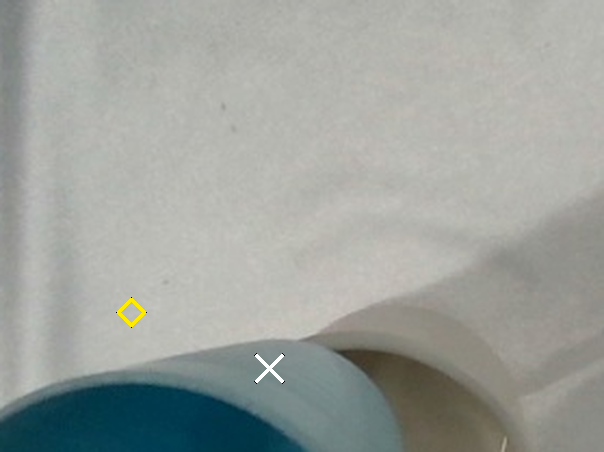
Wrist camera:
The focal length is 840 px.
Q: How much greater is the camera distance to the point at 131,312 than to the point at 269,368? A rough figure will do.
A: 14 cm
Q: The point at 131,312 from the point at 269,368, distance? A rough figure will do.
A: 15 cm
